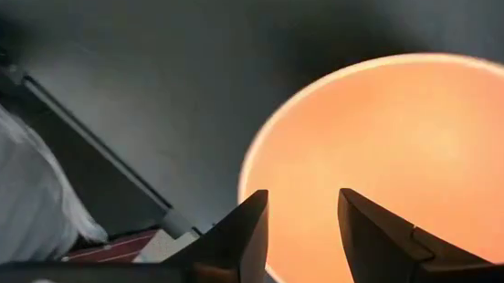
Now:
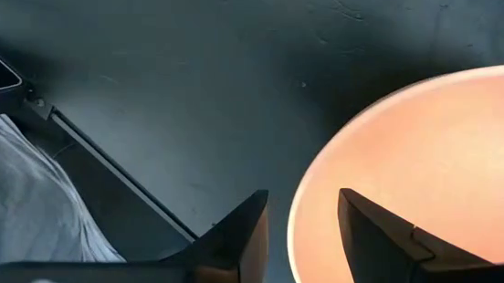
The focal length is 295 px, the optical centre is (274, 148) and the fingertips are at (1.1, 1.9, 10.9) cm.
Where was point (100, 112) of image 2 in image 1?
[74, 81]
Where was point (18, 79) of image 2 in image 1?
out of view
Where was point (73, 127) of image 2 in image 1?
[48, 94]
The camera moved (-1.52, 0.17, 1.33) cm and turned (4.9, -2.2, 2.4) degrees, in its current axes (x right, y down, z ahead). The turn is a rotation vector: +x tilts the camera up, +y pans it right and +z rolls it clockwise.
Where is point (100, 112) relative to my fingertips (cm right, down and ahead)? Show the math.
Match in image 1: (74, 81)
Lens distortion: small
With the camera's turn undone = (74, 81) rotated by (-4.9, 2.2, -2.4) degrees = (91, 116)
Disparity in x = 91 - 100 = -9 px, too small to triangulate
Depth ~ 23.0 cm
Right of the camera = (x - centre x) * depth / focal length = (100 - 274) * 23.0 / 295 = -13.6 cm
Down from the camera = (y - centre y) * depth / focal length = (112 - 148) * 23.0 / 295 = -2.8 cm
From the fingertips = (right, down, depth) - fingertips = (-13.6, -2.8, 23.0) - (1.1, 1.9, 10.9) = (-14.7, -4.7, 12.1) cm
Would the fingertips close on that exact spot? no
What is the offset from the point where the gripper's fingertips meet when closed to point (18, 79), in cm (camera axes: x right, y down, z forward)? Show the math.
Match in image 1: out of view, so can't triangulate
Depth ~ 22.5 cm
Right of the camera ~ -19.8 cm
Down from the camera ~ -5.3 cm
From the fingertips = (right, down, depth) - fingertips = (-19.8, -5.3, 22.5) - (1.1, 1.9, 10.9) = (-20.9, -7.2, 11.6) cm
Would the fingertips close on that exact spot? no
